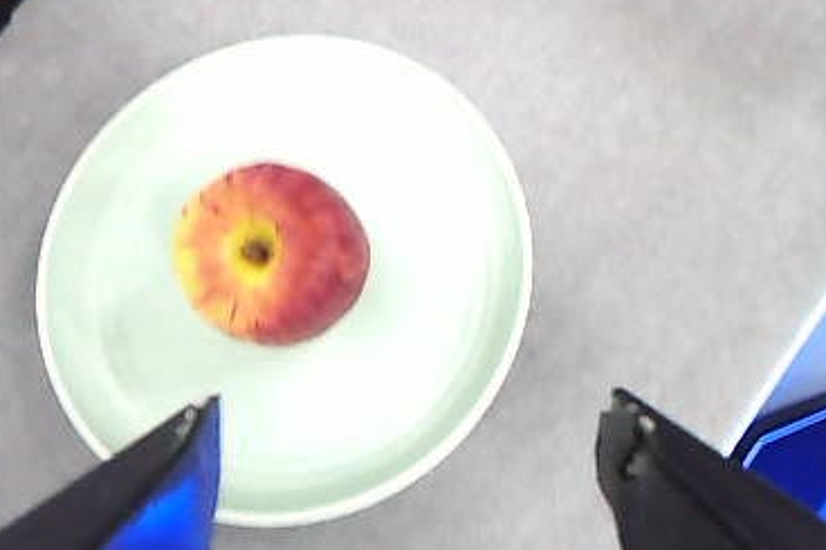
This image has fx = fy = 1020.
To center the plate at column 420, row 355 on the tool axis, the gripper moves 0.3 centimetres right and 12.4 centimetres down.
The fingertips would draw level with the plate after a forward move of 25.2 centimetres.
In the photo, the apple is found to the left of the gripper.
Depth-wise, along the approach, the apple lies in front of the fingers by 23.4 centimetres.
